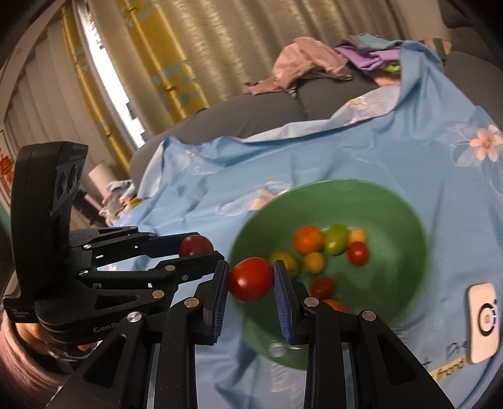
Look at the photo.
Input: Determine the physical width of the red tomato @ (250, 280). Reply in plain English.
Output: For the red tomato @ (250, 280), the width is 1.1 in.
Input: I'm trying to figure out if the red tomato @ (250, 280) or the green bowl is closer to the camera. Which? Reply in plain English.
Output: From the camera's viewpoint, the closer of the red tomato @ (250, 280) and the green bowl is the red tomato.
